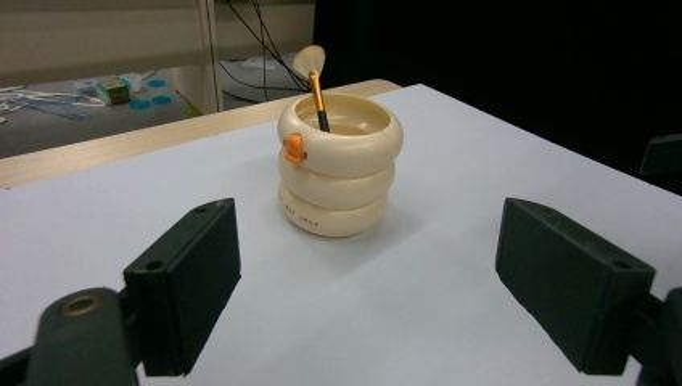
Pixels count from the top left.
- width check, the holder vs 0.2 meters: is it wider
True or false?
- false
- How far does the brush lie from the point of view of this shot (m)?
- 0.288 meters
- Please tell me the depth of the holder as seen from the camera. Answer in m.
- 0.255 meters
